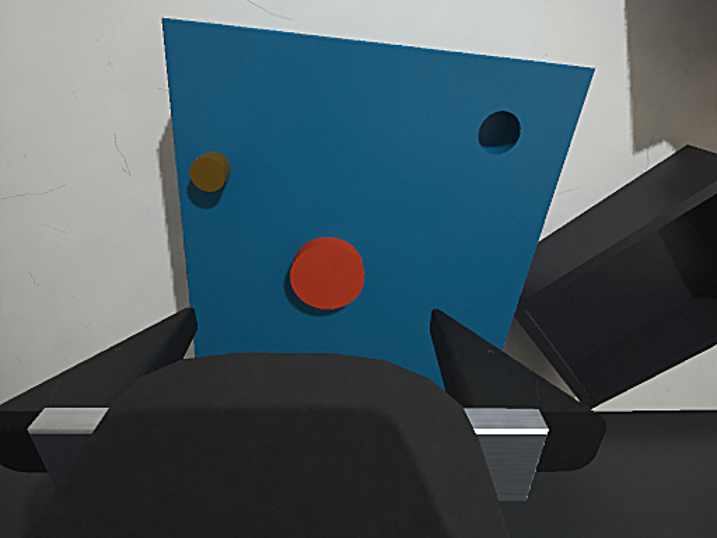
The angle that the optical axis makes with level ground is 62 degrees.
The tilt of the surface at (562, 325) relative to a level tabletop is 0 degrees.
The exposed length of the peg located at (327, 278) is 0.7 centimetres.
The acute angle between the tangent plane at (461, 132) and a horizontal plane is 0 degrees.
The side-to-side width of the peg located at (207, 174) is 1.1 centimetres.
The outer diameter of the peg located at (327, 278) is 2.8 centimetres.
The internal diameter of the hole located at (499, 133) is 1.4 centimetres.
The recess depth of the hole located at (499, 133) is 1.2 centimetres.
